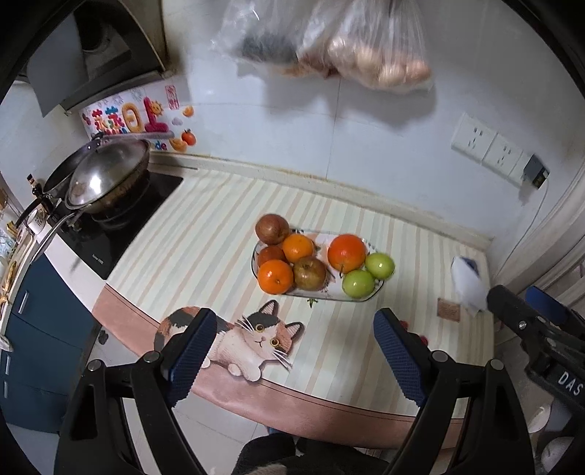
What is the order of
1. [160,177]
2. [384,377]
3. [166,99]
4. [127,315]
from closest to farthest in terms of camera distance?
[384,377], [127,315], [166,99], [160,177]

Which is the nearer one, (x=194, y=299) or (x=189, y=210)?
(x=194, y=299)

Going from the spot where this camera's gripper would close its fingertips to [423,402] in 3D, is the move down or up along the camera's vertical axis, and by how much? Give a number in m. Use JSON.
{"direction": "down", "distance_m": 0.018}

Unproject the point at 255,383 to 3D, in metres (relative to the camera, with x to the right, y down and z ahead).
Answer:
(-0.067, 0.236, 0.335)

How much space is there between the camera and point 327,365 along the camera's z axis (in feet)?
1.173

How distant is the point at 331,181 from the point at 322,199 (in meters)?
0.055

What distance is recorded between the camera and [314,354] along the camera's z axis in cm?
37.0

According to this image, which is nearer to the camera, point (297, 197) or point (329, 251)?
point (329, 251)

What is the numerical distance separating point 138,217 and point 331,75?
607mm

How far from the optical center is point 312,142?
0.493m

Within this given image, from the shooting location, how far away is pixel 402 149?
0.422m

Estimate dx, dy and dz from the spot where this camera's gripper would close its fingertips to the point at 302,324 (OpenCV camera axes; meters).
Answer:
(0.016, 0.109, 0.272)

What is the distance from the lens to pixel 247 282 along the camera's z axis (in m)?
0.448

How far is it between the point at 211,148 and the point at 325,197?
0.374 metres

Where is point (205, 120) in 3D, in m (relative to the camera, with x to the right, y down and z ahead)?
(-0.247, -0.355, 0.517)

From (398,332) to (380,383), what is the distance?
343mm

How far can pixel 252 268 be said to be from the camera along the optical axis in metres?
0.433

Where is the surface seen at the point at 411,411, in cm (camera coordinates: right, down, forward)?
(22.3, 31.0, 29.6)

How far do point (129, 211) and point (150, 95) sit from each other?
0.370 meters

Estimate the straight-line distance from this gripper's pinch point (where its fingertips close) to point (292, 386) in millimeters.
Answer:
290

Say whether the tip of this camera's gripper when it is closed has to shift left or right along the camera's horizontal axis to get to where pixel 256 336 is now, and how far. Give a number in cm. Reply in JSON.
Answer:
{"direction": "left", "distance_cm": 7.0}

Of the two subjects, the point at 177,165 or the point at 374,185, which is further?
the point at 177,165

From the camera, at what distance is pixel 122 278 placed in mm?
432

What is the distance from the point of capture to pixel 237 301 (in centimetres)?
42.3

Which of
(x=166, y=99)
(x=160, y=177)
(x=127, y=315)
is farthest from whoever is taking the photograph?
(x=160, y=177)

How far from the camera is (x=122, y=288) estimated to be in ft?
1.368

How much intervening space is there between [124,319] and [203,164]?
514 mm
